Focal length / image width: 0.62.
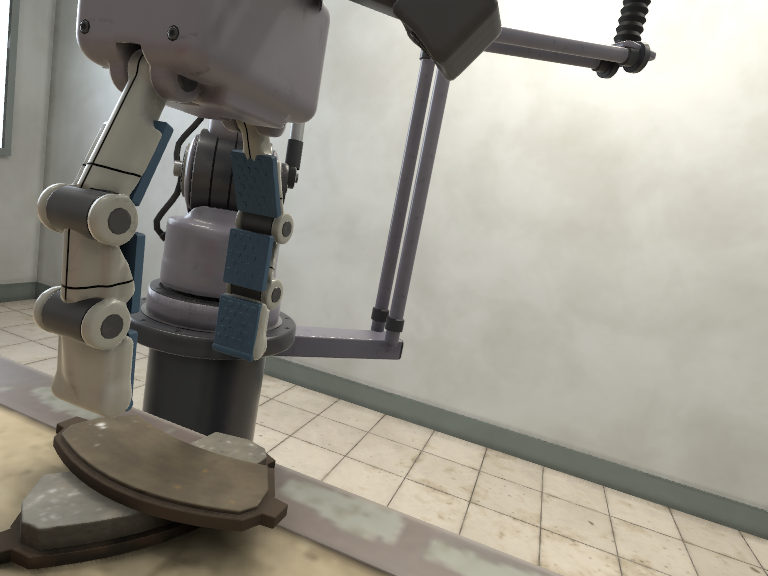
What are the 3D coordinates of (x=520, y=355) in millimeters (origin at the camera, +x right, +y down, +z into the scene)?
(642, 318, 2263)

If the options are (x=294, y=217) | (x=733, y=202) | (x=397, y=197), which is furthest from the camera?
(x=294, y=217)

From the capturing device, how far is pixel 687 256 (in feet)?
6.565

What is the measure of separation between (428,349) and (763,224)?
4.873ft

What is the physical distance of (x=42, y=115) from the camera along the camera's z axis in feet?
10.106

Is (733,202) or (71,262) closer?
(71,262)

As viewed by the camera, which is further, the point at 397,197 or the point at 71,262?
the point at 397,197

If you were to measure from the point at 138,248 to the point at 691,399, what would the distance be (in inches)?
94.34

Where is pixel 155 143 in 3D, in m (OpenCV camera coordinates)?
(-0.070, -0.044, 0.147)

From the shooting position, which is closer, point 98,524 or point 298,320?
point 98,524

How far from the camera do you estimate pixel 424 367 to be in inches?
95.48

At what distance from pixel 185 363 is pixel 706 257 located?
85.06 inches

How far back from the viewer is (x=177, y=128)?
2.788 m

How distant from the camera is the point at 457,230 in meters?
2.307

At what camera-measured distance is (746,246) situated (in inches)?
75.99

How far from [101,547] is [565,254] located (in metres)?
2.201

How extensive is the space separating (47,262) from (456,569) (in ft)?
12.528

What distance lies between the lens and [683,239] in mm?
2000

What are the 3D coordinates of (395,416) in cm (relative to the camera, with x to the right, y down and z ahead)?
(6.0, 66.6, 249.1)

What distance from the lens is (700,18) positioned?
6.269 ft

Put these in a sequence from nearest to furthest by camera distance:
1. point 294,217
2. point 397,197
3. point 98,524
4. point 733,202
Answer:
1. point 98,524
2. point 397,197
3. point 733,202
4. point 294,217

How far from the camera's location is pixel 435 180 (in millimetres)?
2320

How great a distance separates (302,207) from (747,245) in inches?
79.32
